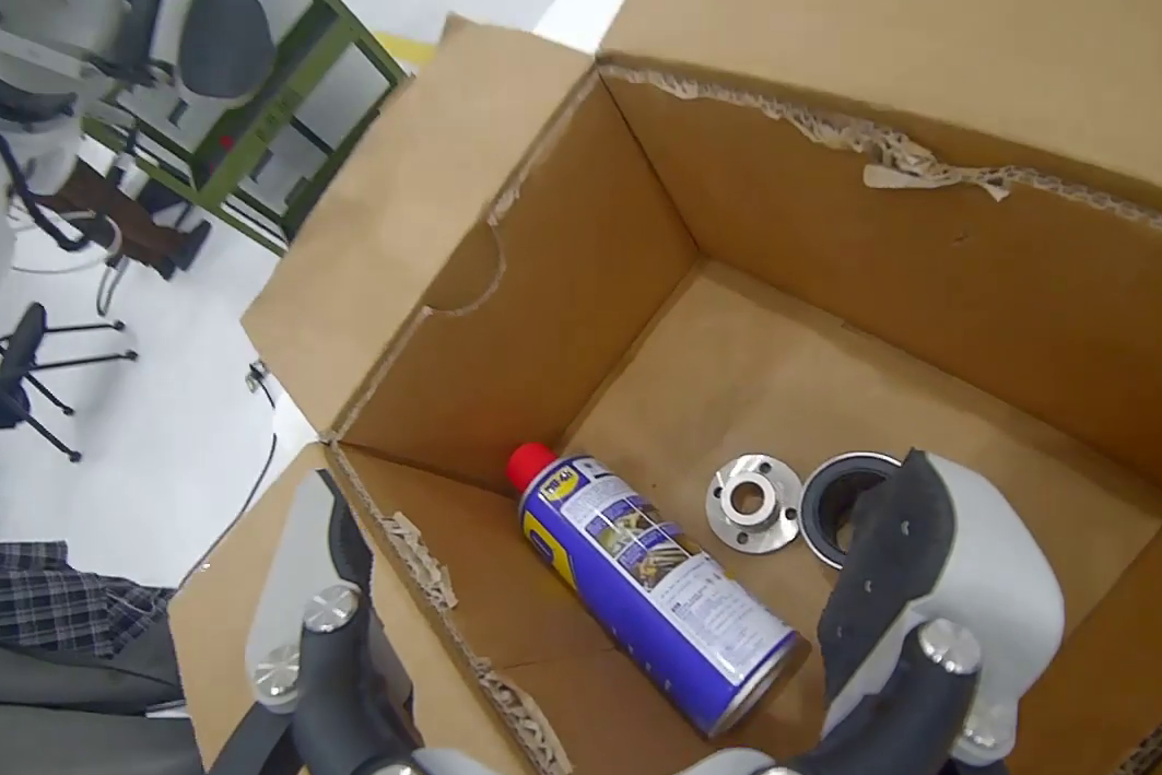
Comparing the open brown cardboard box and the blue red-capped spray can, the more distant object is the blue red-capped spray can.
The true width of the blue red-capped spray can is 6.2cm.
